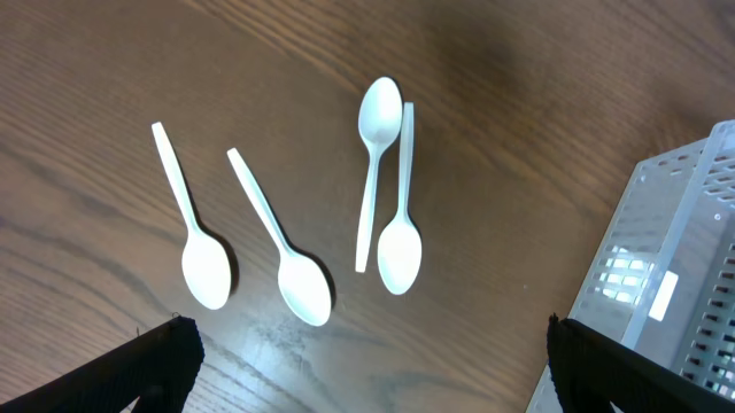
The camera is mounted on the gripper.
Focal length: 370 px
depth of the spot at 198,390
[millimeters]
Roughly 310mm

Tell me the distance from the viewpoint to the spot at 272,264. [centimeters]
Roughly 32.1cm

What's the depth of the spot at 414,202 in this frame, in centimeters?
Roughly 33.2cm

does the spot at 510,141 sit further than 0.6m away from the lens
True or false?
False

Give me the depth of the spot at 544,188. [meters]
Roughly 0.340m

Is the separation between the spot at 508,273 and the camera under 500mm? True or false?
True

